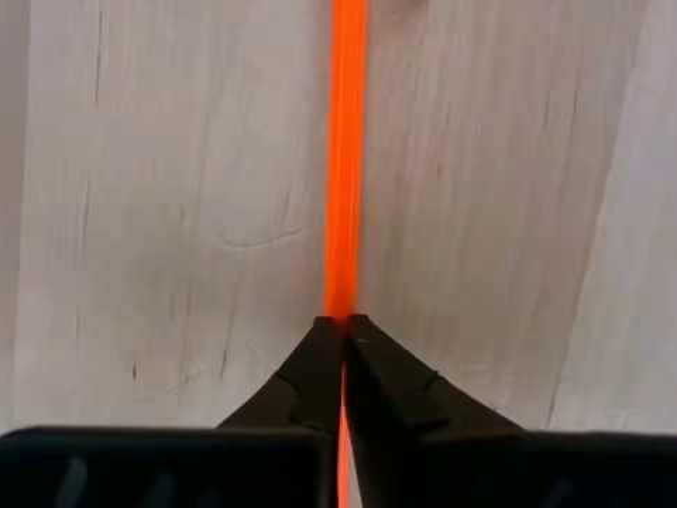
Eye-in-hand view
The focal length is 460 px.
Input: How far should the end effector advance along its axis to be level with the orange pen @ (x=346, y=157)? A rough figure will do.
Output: about 0.01 m
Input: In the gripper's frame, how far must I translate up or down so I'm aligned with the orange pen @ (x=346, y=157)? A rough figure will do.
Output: up: 0.04 m
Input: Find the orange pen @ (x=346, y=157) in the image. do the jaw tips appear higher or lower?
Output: lower
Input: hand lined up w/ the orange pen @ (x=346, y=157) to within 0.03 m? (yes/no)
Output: no
